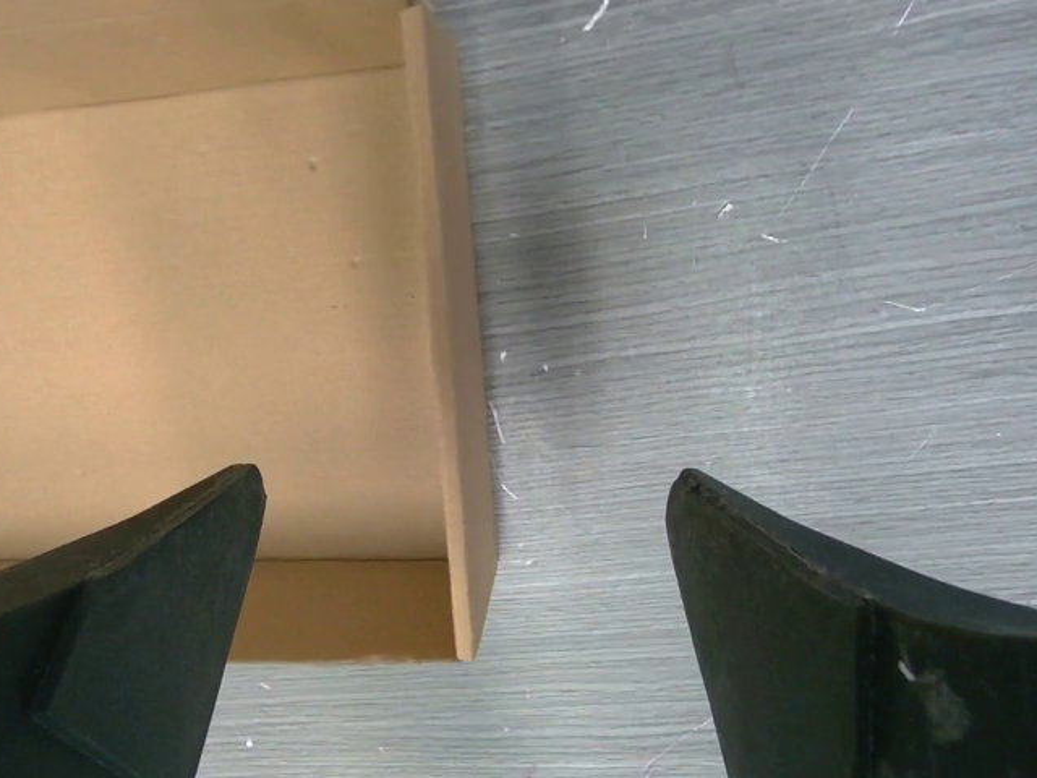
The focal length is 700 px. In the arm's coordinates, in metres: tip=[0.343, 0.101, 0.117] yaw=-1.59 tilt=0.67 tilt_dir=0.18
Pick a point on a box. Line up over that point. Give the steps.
Box: pixel (135, 274)
Going straight down, the gripper lands at: (510, 384)
Gap right in the image ≈ -0.141 m
Gap up in the image ≈ 0.039 m
Image right, in the arm's axes = (cos(yaw), sin(yaw)) = (cos(-1.59), sin(-1.59)) = (-0.019, -1.000)
Image up, in the arm's axes = (-sin(yaw), cos(yaw)) = (1.000, -0.019)
Move = gap right * image right + gap up * image up = -0.141 * (-0.019, -1.000) + 0.039 * (1.000, -0.019) = (0.042, 0.140) m
Target = tip + move = (0.343, 0.101) + (0.042, 0.140) = (0.385, 0.241) m
Length of the move = sqrt(0.042^2 + 0.140^2) = 0.146 m
Lined up before the move (within 0.02 m)? 0.146 >= 0.02, so no
